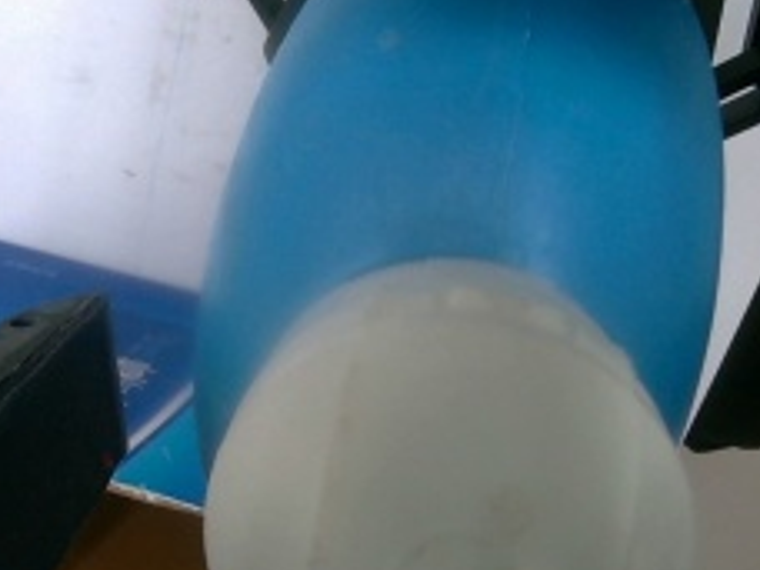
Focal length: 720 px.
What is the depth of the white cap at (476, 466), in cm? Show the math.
True size ≈ 4.1 cm
Edge pixels: (215, 466), (678, 466)
Size in pixels = 678 − 215 = 463 px
Distance = focal length × true size ÷ size in pixels = 720 × 4.1 ÷ 463 = 6.4 cm
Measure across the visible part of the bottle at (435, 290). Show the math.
True size ≈ 6.1 cm
Edge pixels: (211, 270), (709, 316)
Size in pixels = √((709 − 211)² + (316 − 270)²) = 500 px
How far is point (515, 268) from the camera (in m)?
0.07
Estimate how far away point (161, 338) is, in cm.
31.2
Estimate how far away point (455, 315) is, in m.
0.06
